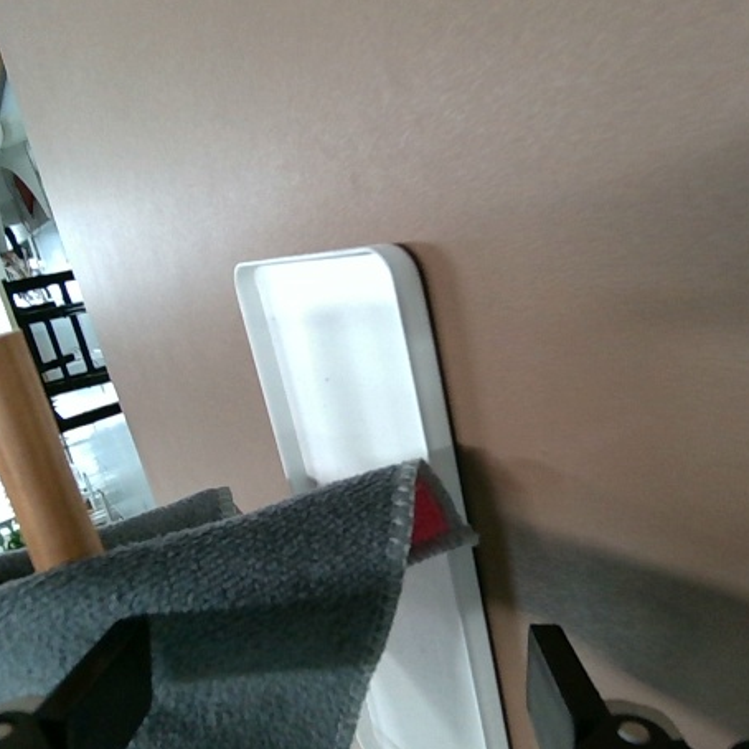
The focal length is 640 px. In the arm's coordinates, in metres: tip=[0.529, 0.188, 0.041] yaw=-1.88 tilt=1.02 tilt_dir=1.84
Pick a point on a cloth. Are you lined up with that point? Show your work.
Cloth: pixel (268, 604)
Spot straight below the gripper: (341, 634)
Error right in the picture: about 0.001 m
Error up in the picture: about 0.028 m
Picture right, in the arm's axes = (cos(yaw), sin(yaw)) = (cos(-1.88), sin(-1.88)) = (-0.304, -0.953)
Picture up, in the arm's axes = (-sin(yaw), cos(yaw)) = (0.953, -0.304)
Move = error right * picture right + error up * picture up = 0.001 * (-0.304, -0.953) + 0.028 * (0.953, -0.304) = (0.026, -0.009) m
Goal = tip + move = (0.529, 0.188) + (0.026, -0.009) = (0.555, 0.179) m
Length of the move = sqrt(0.026^2 + (-0.009)^2) = 0.028 m
Lined up (within 0.02 m)? 0.028 >= 0.02, so no
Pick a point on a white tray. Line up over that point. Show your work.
White tray: pixel (337, 324)
Spot straight below the gripper: (341, 634)
Error right in the picture: about -0.063 m
Error up in the picture: about 0.050 m
Picture right, in the arm's axes = (cos(yaw), sin(yaw)) = (cos(-1.88), sin(-1.88)) = (-0.304, -0.953)
Picture up, in the arm's axes = (-sin(yaw), cos(yaw)) = (0.953, -0.304)
Move = error right * picture right + error up * picture up = -0.063 * (-0.304, -0.953) + 0.050 * (0.953, -0.304) = (0.067, 0.045) m
Goal = tip + move = (0.529, 0.188) + (0.067, 0.045) = (0.596, 0.233) m
Length of the move = sqrt(0.067^2 + 0.045^2) = 0.081 m
Already lined up (within 0.02 m)? 0.081 >= 0.02, so no
